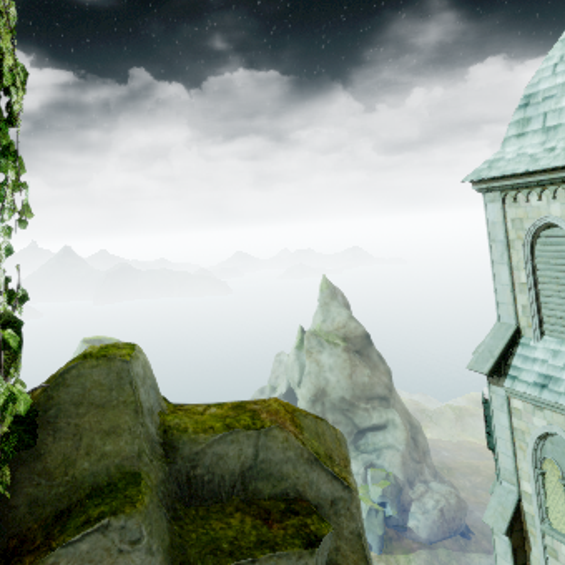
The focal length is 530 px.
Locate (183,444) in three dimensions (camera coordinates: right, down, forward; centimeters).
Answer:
(-63, 94, 342)

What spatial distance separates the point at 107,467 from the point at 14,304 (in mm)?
1319

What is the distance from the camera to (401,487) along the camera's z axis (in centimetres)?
6936

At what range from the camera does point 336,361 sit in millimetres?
74372

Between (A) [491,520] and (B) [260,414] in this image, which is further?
(A) [491,520]

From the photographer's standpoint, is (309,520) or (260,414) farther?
(260,414)

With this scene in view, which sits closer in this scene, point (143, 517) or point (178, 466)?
point (143, 517)

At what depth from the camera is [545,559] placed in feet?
60.1

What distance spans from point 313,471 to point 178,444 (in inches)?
34.4

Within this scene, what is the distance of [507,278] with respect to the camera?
1855cm

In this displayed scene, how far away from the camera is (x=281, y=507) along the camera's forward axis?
343 cm

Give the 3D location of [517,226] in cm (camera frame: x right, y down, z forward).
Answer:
(743, -199, 1785)

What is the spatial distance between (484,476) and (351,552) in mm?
90677

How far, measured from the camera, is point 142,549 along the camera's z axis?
2898mm

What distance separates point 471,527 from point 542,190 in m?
65.0

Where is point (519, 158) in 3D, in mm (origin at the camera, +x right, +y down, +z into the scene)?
(7386, -4079, 17190)

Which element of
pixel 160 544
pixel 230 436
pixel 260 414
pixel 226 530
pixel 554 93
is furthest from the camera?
pixel 554 93

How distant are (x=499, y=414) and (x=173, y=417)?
57.2 feet

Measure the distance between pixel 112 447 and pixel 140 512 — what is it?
410 mm

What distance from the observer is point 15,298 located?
12.6 feet

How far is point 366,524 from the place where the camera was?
64309mm

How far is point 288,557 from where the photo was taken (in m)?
3.10

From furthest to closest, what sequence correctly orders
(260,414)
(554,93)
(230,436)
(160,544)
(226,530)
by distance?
(554,93), (260,414), (230,436), (226,530), (160,544)
